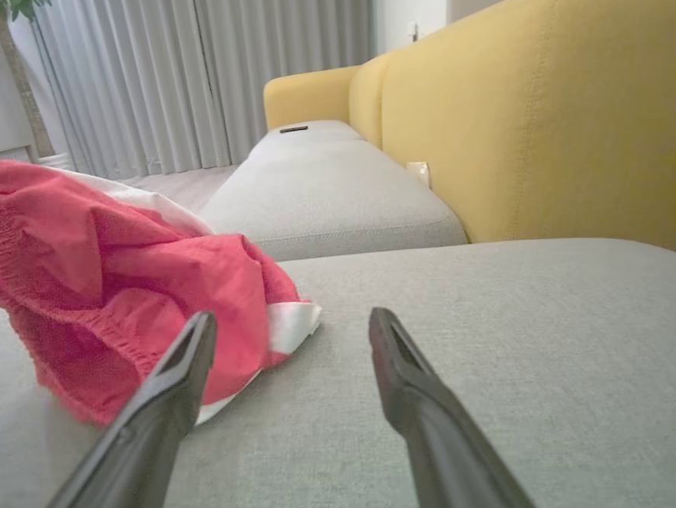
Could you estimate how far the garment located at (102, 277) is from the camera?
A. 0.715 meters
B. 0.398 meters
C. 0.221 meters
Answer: C
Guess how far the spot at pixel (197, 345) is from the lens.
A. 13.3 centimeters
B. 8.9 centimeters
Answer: B
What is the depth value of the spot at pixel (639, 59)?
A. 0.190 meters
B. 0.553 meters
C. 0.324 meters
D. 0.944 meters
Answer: B
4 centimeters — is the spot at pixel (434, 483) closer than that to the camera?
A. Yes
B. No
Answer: B
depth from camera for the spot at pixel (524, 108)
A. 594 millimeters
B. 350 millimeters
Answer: A
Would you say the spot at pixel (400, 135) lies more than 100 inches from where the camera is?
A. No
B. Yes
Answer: A
